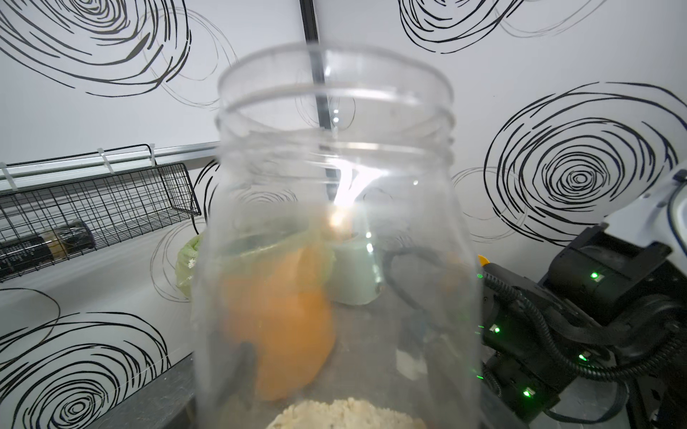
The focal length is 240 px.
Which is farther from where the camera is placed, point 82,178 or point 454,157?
point 454,157

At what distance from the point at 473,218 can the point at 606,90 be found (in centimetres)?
32.9

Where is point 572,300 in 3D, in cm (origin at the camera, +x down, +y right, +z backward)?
(7.4, 22.0, -22.7)

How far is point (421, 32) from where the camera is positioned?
1.952 ft

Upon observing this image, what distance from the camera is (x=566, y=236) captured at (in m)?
0.534

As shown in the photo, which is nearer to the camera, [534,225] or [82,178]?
[82,178]

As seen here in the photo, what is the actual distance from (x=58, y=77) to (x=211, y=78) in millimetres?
259

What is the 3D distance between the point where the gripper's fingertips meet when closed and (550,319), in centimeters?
21.4

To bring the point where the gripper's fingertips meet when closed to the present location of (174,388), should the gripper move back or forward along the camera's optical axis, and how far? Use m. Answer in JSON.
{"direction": "back", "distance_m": 0.026}

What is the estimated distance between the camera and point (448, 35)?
22.15 inches

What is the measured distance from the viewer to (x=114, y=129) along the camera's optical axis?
0.455 m

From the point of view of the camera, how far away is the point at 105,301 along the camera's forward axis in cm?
47.6

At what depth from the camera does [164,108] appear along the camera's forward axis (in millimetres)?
512

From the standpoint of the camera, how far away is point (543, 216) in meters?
0.550

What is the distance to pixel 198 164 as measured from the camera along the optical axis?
58.2 cm

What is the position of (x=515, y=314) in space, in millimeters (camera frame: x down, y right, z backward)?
(80, 153, -211)

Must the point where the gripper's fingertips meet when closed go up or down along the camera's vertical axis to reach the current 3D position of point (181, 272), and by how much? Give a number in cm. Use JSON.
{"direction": "down", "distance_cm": 2.5}

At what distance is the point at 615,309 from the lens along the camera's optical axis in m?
0.196

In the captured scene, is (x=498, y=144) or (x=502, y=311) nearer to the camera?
(x=502, y=311)

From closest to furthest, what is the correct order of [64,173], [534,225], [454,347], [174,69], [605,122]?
[454,347] < [64,173] < [605,122] < [174,69] < [534,225]

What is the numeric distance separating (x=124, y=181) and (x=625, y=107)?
927 mm

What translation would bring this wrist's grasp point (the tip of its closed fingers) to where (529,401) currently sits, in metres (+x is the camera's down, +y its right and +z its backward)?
(0.112, 0.176, -0.130)

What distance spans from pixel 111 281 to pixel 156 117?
12.88 inches

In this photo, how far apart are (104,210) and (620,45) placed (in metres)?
0.948

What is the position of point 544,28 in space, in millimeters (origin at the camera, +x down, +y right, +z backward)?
(-342, 391, -461)

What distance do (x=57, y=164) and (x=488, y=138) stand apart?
0.835 metres

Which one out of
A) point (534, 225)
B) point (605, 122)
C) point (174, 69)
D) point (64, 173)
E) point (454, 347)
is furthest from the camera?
point (534, 225)
